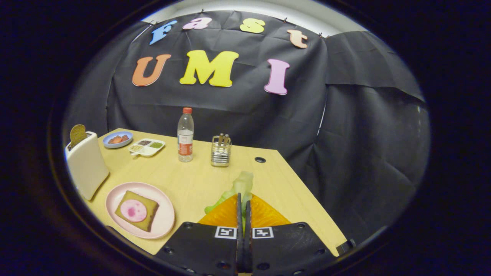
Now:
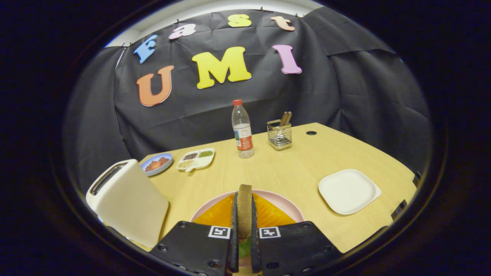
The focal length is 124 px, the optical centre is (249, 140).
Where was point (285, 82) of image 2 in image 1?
[264, 101]
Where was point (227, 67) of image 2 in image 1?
[213, 70]
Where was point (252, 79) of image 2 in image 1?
[231, 88]
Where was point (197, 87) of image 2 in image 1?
[179, 81]
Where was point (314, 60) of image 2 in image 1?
[309, 85]
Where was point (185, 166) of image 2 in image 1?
[135, 149]
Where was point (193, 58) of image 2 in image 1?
[188, 53]
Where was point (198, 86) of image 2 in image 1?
[181, 80]
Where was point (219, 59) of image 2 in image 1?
[210, 60]
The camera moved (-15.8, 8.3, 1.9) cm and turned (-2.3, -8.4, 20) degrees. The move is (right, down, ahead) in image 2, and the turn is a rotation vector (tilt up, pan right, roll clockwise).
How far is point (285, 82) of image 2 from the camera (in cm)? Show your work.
Match in image 1: (264, 101)
Lens distortion: too large to triangulate
Estimated depth ≈ 73.9 cm
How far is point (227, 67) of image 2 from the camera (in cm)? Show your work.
Match in image 1: (213, 70)
Lens distortion: too large to triangulate
Estimated depth ≈ 65.9 cm
